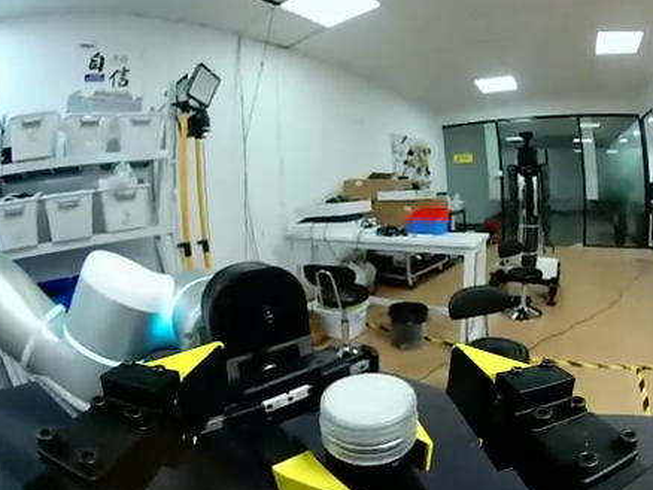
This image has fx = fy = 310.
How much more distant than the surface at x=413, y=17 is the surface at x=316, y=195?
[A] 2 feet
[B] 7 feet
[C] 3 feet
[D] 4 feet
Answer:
[C]
